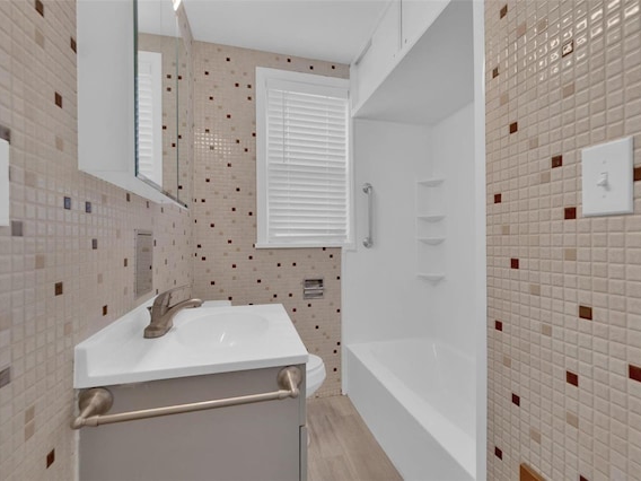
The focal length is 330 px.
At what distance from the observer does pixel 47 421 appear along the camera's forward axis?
66 cm

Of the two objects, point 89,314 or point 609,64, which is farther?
point 89,314

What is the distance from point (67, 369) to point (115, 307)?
0.89ft

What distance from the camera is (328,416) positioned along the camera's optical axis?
217cm

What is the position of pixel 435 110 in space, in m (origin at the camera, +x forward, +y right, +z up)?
(2.22, 0.78, 0.89)

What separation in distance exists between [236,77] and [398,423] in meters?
2.36

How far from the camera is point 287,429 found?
87 cm

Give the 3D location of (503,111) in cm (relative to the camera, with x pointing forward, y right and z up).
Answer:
(84, 48, 34)

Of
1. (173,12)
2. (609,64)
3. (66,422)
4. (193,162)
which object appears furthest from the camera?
(193,162)

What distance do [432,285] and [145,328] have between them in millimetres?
2043

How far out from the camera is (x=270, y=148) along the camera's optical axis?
2362 millimetres

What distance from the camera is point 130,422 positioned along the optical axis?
2.56ft

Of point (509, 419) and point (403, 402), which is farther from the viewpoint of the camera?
point (403, 402)

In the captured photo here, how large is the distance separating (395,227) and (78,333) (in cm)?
206

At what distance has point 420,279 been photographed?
253cm

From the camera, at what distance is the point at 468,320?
2.18m

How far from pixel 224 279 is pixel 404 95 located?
166 centimetres

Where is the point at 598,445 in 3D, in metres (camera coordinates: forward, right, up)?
(0.61, 0.53, -0.39)

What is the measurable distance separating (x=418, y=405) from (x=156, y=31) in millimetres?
1877

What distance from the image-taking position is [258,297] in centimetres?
230

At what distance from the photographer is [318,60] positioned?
2436 mm

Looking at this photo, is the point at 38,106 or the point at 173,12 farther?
the point at 173,12

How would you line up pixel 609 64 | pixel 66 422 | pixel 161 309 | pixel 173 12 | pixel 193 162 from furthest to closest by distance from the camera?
pixel 193 162, pixel 173 12, pixel 161 309, pixel 66 422, pixel 609 64
